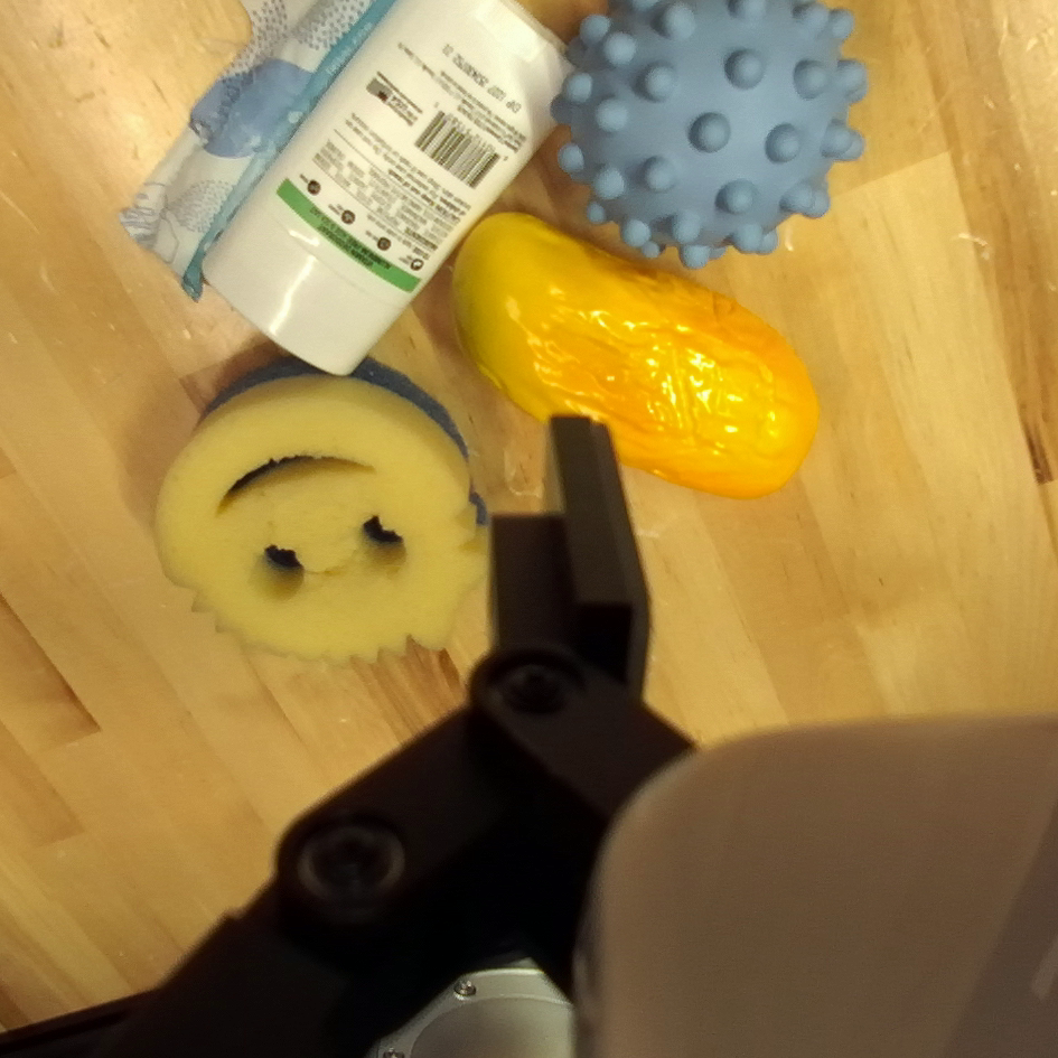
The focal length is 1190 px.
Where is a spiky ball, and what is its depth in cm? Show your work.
Pixel: (714, 85)
Edge pixels: (553, 110), (847, 105)
Apparent span = √((847 - 553)² + (110 - 105)²) = 294 px
Physical span ≈ 7.1 cm
Distance = focal length · physical span / apparent span = 1190 · 7.1 / 294 = 28.7 cm
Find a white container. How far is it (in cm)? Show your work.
Pixel: (423, 131)
Edge pixels: (268, 334), (519, 4)
Apparent span = √((519 - 268)² + (334 - 4)²) = 415 px
Physical span ≈ 11.5 cm
Distance = focal length · physical span / apparent span = 1190 · 11.5 / 415 = 33.0 cm
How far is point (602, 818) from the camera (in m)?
0.088
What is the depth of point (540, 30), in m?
0.311
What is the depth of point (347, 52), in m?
0.323
